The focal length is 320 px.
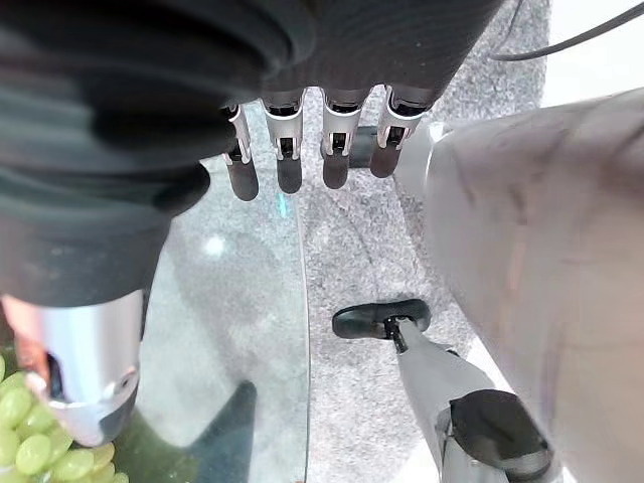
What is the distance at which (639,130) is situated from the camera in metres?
0.129

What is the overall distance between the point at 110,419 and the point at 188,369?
27.81 inches

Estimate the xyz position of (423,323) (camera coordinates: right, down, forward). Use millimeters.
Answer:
(236, 136, 644)

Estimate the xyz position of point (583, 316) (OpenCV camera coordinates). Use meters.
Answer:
(0.126, 0.027, 0.145)

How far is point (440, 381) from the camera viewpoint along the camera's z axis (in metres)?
0.385

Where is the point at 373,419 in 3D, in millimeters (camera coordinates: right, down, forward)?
(156, 377, 740)

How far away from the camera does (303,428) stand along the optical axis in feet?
2.478

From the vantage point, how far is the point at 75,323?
0.197 feet

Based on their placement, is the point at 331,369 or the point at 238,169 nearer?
the point at 238,169

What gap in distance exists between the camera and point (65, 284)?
0.055 m

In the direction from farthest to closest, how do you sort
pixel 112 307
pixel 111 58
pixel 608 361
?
pixel 608 361 > pixel 112 307 > pixel 111 58

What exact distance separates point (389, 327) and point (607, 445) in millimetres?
467

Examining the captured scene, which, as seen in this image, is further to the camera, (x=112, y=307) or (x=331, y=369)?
(x=331, y=369)

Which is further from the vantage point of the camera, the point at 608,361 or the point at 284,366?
the point at 284,366

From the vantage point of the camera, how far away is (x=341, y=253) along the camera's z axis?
0.631 meters

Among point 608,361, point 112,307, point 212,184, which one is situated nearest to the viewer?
point 112,307

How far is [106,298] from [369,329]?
612 mm

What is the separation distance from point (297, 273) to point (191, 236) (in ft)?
0.720

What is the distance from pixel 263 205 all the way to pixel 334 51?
54.3cm

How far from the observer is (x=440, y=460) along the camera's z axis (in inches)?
12.20

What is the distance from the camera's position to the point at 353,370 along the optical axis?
0.706m

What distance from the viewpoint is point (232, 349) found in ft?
2.314

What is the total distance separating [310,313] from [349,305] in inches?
3.32
